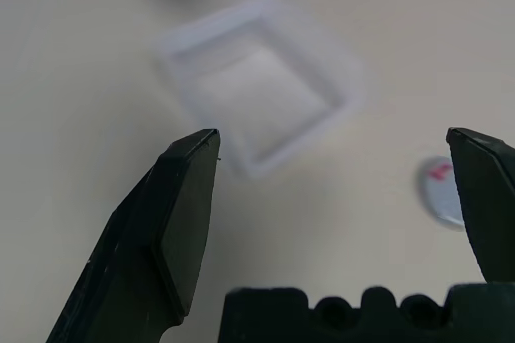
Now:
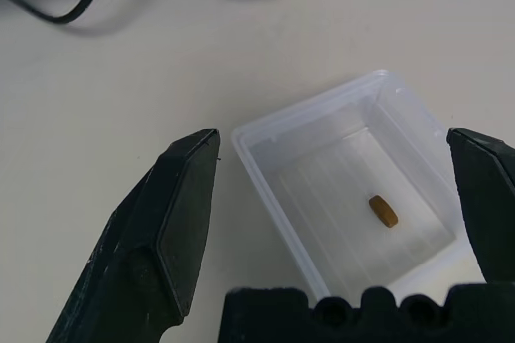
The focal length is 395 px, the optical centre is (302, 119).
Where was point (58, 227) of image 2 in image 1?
out of view
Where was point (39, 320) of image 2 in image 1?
out of view
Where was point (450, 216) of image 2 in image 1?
[337, 126]
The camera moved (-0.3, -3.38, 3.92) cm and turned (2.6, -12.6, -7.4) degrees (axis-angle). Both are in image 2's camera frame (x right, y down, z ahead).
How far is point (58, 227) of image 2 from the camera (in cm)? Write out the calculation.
Match in image 1: out of view, so can't triangulate
Estimated depth ≈ 22.5 cm
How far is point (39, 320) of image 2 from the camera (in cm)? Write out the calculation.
Match in image 1: out of view, so can't triangulate
Estimated depth ≈ 19.5 cm
